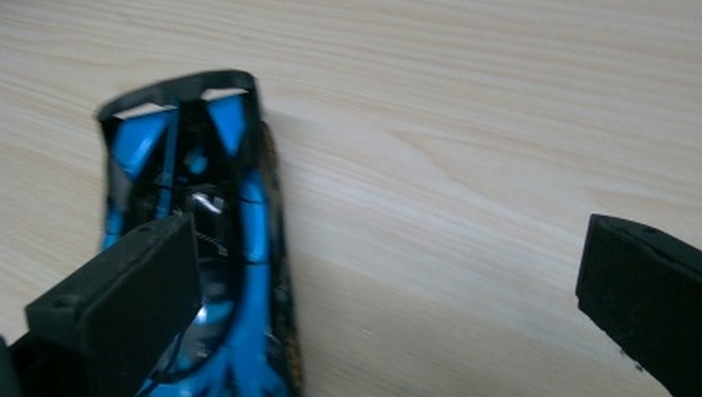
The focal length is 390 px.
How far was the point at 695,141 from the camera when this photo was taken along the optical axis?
16.4 centimetres

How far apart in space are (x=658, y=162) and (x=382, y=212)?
11.8 centimetres

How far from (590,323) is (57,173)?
242 mm

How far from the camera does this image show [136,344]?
0.063 metres

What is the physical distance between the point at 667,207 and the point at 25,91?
33.0cm

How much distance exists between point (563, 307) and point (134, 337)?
13.4cm

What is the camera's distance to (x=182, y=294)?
76mm

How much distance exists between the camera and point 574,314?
5.30 inches

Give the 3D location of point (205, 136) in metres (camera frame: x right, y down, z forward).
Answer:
(-0.056, -0.024, 0.151)

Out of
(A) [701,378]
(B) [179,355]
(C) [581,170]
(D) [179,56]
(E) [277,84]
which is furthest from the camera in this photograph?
(D) [179,56]

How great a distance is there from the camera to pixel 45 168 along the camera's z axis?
0.193m

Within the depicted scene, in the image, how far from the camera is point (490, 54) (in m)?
0.203

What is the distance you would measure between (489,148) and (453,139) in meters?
0.016

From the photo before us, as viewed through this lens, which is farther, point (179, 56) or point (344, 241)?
point (179, 56)

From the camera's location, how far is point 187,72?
0.220 metres

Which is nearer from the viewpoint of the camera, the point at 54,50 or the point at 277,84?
the point at 277,84

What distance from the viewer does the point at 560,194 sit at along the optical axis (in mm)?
158

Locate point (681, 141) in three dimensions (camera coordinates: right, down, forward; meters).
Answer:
(0.142, -0.024, 0.165)

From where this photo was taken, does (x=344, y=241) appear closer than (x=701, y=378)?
No

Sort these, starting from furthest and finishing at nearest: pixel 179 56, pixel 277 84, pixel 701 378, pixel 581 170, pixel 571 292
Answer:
1. pixel 179 56
2. pixel 277 84
3. pixel 581 170
4. pixel 571 292
5. pixel 701 378

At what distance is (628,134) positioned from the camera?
0.169 m

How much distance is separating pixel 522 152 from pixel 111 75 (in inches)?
8.99

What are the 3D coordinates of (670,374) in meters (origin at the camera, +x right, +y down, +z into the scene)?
(0.055, 0.031, 0.066)
